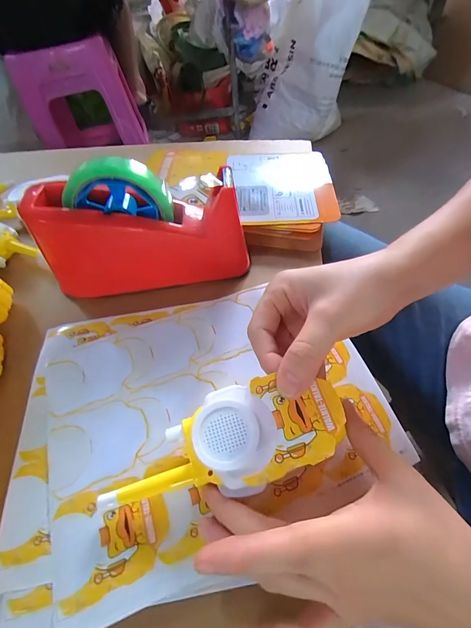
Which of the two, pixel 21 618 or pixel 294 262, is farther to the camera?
pixel 294 262

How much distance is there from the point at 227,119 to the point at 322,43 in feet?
1.642

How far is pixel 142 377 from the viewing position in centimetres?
26.1

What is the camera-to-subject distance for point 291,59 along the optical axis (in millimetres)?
1131

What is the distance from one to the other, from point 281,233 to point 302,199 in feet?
0.196

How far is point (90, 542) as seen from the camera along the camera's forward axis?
0.196m

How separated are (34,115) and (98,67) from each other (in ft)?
0.875

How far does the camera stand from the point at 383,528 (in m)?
0.151

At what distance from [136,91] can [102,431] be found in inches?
53.58

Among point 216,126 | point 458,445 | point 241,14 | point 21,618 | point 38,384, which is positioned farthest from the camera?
point 216,126

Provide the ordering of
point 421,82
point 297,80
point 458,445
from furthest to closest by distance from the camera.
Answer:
point 421,82
point 297,80
point 458,445

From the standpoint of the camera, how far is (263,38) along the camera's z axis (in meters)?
1.043

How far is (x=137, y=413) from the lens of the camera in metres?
0.245

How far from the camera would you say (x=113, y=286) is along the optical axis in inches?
12.35

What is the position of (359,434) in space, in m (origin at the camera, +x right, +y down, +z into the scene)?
(0.081, 0.079, 0.200)

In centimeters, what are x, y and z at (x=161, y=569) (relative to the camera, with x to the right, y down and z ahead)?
(-4.5, 15.6, 18.6)

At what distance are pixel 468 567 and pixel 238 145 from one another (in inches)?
22.31

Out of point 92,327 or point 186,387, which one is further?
point 92,327

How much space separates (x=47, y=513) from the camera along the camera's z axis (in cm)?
20.6

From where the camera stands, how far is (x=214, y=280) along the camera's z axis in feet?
1.076

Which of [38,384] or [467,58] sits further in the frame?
[467,58]

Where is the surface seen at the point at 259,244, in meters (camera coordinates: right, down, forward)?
(0.028, -0.082, 0.357)

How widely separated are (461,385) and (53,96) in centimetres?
120.4
